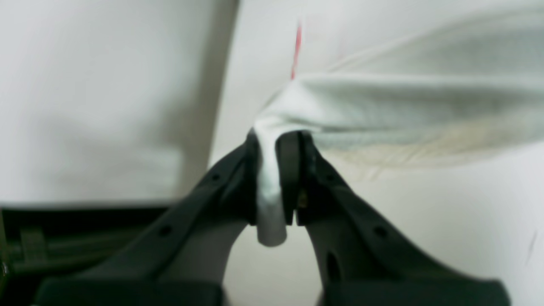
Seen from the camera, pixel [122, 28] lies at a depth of 39.3 cm.
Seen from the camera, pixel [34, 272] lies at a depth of 63.8 cm.
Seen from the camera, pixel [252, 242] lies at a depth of 34.7 cm.
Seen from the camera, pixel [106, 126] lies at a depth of 40.1 cm.
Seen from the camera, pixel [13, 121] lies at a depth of 31.0 cm.
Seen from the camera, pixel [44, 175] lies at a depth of 34.0 cm.
